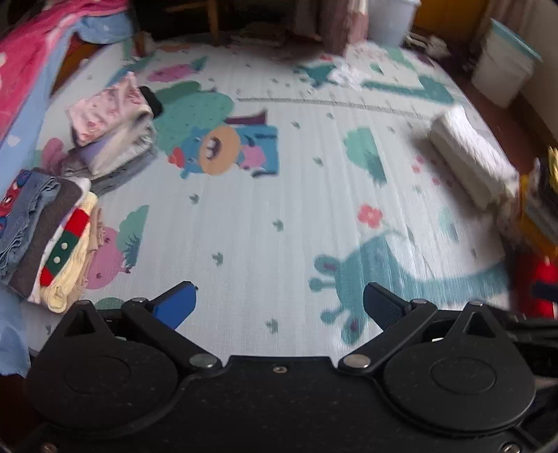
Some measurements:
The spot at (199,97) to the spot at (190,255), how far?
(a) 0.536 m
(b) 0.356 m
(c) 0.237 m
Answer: (a)
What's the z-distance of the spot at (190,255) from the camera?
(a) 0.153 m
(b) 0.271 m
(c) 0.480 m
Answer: (c)
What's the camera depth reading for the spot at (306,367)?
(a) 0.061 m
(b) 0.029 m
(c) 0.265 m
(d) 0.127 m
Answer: (a)
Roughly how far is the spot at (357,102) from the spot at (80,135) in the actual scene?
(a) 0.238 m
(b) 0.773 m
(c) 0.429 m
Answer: (b)
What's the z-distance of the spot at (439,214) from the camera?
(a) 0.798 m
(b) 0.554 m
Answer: (b)
